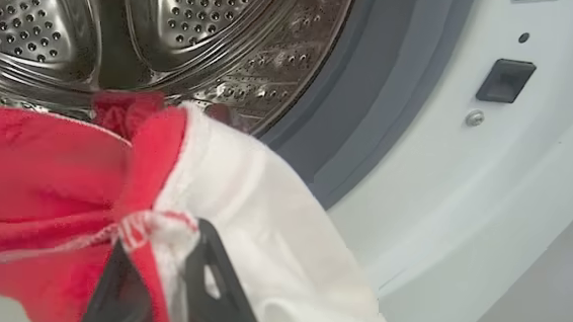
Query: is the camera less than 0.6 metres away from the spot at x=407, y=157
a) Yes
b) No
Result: a) Yes
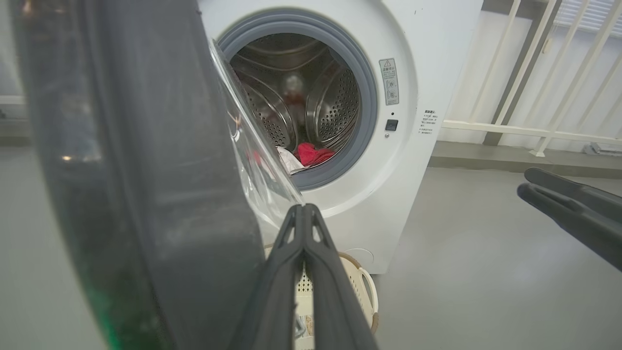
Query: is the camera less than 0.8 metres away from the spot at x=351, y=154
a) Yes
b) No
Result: a) Yes
